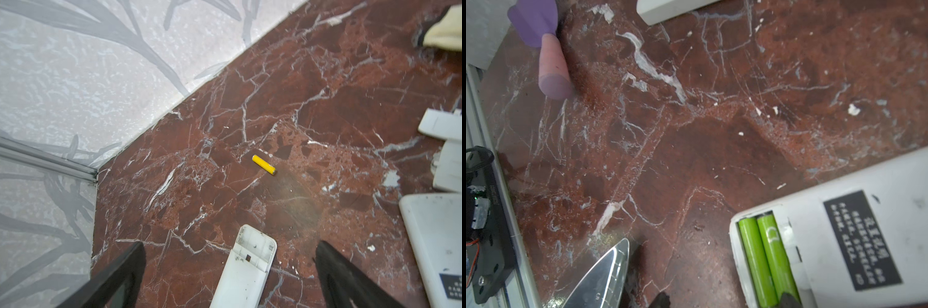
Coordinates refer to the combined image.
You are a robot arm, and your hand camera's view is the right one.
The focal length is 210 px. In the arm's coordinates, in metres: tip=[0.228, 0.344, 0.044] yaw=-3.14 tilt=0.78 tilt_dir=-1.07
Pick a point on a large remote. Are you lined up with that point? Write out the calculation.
Large remote: pixel (912, 228)
Where the gripper would land, going straight down: (737, 289)
Gap right in the picture ≈ 0.078 m
Gap up in the picture ≈ 0.031 m
Picture right, in the arm's axes = (cos(yaw), sin(yaw)) = (cos(-3.14), sin(-3.14)) = (-1.000, -0.002)
Picture up, in the arm's axes = (-sin(yaw), cos(yaw)) = (0.002, -1.000)
Move = gap right × picture right + gap up × picture up = 0.078 × (-1.000, -0.002) + 0.031 × (0.002, -1.000) = (-0.078, -0.031) m
New position = tip + move = (0.228, 0.344) + (-0.078, -0.031) = (0.150, 0.313) m
Distance to move = √((-0.078)² + (-0.031)²) = 0.084 m
Lined up (within 0.02 m)? 0.084 ≥ 0.02, so no
